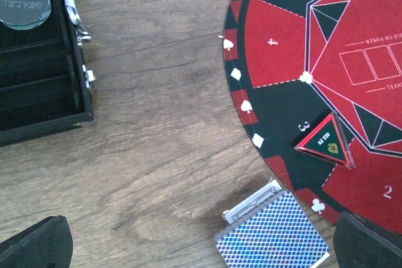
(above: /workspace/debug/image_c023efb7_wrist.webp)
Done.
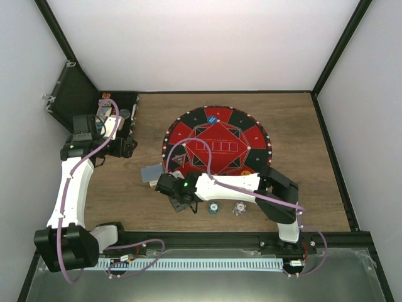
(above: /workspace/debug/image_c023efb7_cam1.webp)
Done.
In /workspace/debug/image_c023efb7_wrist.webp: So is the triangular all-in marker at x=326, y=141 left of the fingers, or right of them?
right
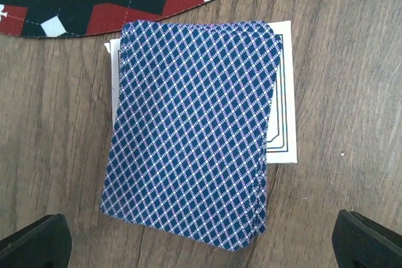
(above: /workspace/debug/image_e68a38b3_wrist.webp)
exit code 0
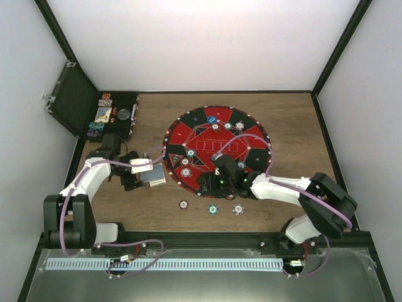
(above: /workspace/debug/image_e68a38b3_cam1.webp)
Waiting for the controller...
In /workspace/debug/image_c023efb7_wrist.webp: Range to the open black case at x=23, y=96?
29.5 centimeters
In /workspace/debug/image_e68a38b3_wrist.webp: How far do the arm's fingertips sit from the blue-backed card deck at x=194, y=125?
4.1 centimeters
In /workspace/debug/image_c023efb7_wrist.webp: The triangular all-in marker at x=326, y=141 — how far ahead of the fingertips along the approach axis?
21.5 centimeters
